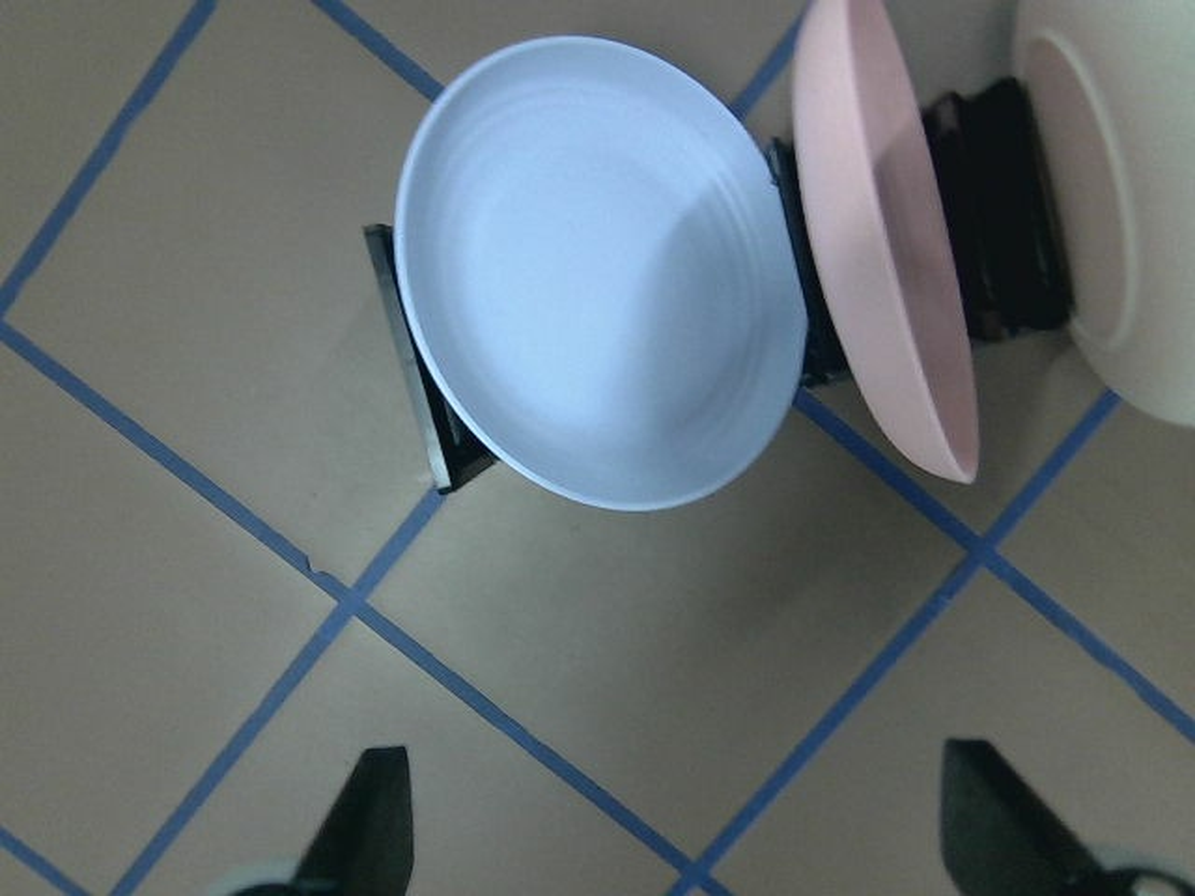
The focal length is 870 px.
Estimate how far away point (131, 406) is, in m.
0.455
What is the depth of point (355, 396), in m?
0.453
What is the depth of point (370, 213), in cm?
44.1
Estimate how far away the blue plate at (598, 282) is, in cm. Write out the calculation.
True size ≈ 20.0 cm
Edge pixels: (525, 43), (654, 511)
Apparent size = √((654 − 525)² + (511 − 43)²) = 485 px
Distance = focal length × true size / apparent size = 870 × 20.0 / 485 = 35.9 cm
